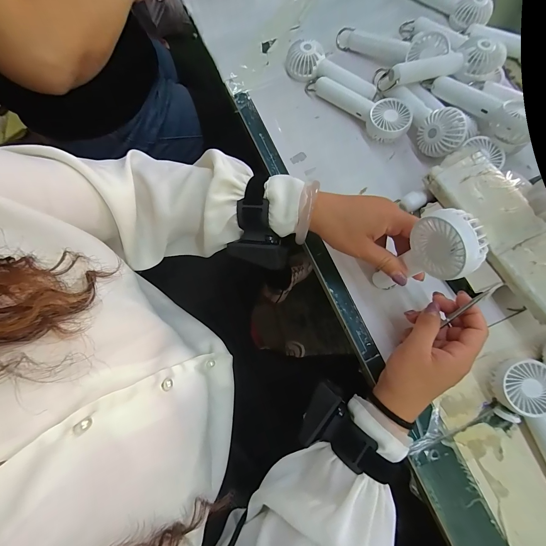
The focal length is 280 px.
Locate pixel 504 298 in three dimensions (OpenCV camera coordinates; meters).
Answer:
(0.289, 0.032, 0.345)

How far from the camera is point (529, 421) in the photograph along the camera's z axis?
293 mm

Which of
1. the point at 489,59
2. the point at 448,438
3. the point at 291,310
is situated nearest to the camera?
the point at 448,438

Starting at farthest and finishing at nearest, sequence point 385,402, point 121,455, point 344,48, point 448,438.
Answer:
point 344,48, point 448,438, point 385,402, point 121,455

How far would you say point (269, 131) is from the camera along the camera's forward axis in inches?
16.13

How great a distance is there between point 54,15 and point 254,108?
0.245 meters

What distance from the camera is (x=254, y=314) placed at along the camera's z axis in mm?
1065

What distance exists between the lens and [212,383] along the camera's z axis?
315mm

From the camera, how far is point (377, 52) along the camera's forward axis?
432 millimetres

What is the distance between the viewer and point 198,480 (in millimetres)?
202

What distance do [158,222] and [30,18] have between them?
249 millimetres

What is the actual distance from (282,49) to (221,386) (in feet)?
1.715

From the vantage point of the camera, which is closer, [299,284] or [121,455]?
[121,455]

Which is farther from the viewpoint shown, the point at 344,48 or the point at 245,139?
the point at 245,139

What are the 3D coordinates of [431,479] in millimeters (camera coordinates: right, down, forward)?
(168, 219, 294)

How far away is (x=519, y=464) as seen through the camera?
0.963 feet

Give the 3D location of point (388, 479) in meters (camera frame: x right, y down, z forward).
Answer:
(0.111, 0.198, 0.265)

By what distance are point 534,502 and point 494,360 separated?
14.1cm

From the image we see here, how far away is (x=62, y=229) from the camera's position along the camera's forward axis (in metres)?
0.210

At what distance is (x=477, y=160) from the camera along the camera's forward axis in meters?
0.334

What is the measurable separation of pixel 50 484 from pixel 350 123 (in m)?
0.486

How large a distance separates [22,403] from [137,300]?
0.100m

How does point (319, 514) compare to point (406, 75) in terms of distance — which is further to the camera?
point (406, 75)
